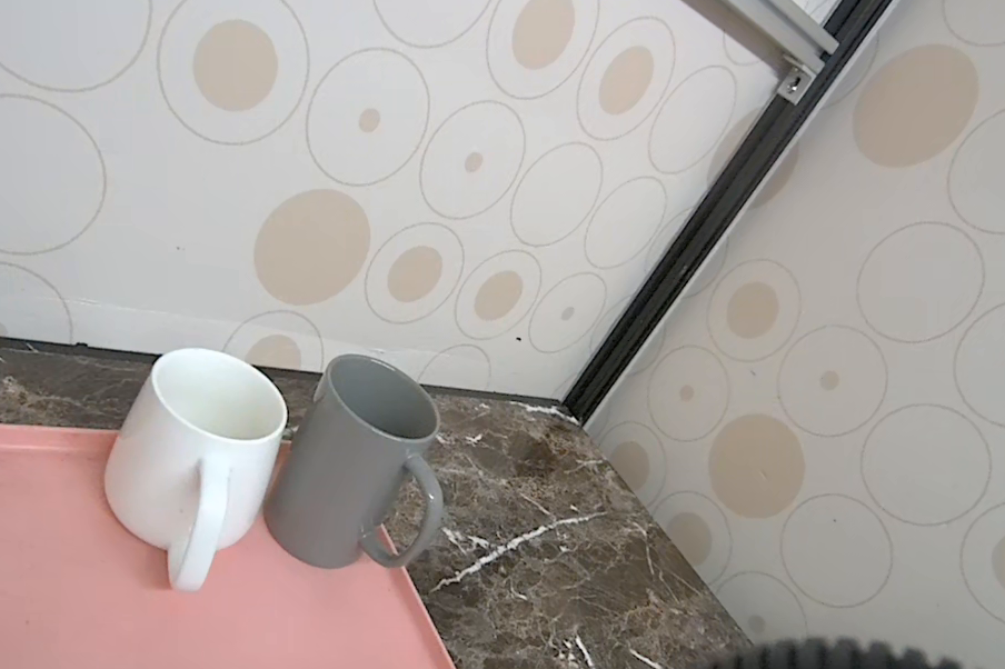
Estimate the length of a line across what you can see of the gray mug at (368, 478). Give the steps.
Real span ≈ 13.0 cm
Opposite edges: (330, 568), (412, 379)
Span in pixels = sqrt((412 - 330)^2 + (568 - 379)^2) = 206 px
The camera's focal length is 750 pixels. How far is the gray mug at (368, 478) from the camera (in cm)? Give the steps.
Distance from the camera = focal length * real span / span in pixels = 750 * 13.0 / 206 = 47.3 cm
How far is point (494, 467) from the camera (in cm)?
71.2
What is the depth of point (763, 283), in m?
0.803
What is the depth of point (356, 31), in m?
0.534
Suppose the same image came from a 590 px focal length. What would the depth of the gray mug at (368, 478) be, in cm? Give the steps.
Distance from the camera = focal length * real span / span in pixels = 590 * 13.0 / 206 = 37.2 cm
